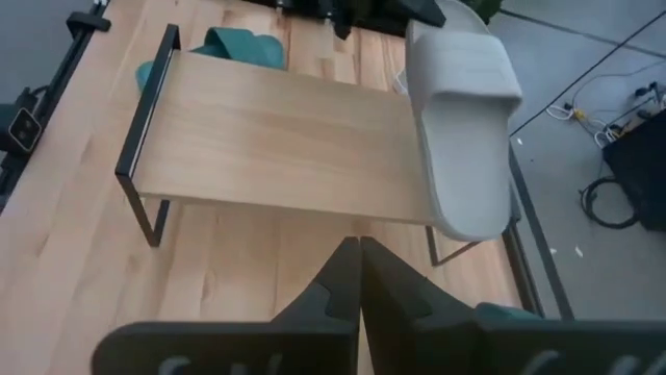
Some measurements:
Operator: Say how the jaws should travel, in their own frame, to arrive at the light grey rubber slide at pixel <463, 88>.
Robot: 11.3 cm to the right, 3.4 cm up and 23.2 cm forward in the gripper frame.
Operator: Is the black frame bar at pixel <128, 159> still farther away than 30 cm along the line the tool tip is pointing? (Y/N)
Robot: N.
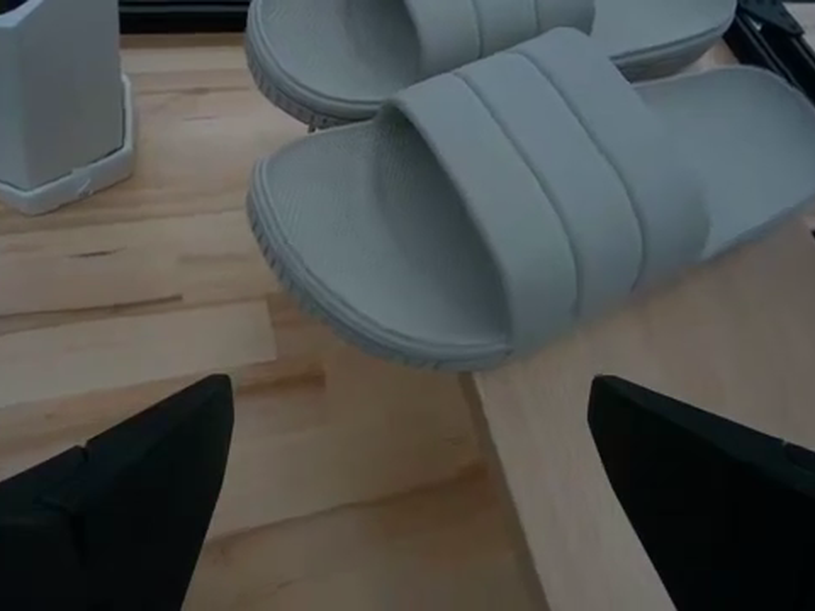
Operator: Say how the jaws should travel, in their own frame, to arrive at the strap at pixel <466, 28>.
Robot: 2.9 cm to the right, 8.6 cm up and 13.7 cm forward in the gripper frame.
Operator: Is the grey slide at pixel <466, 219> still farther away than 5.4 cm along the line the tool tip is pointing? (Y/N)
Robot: Y.
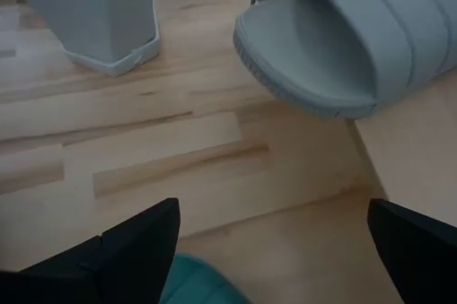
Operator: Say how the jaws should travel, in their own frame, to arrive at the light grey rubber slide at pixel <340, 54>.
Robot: 5.0 cm to the right, 5.8 cm up and 10.5 cm forward in the gripper frame.
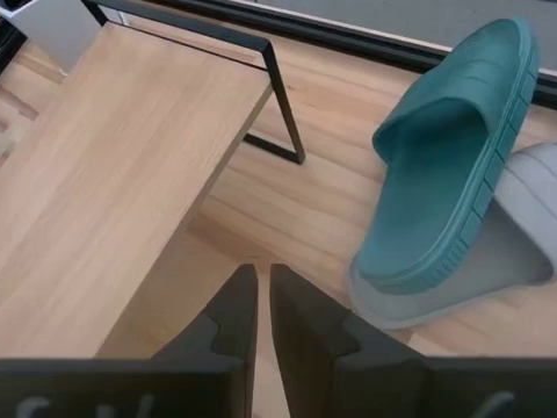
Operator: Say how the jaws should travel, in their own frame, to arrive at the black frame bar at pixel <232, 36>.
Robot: 1.1 cm to the left, 7.8 cm up and 19.3 cm forward in the gripper frame.
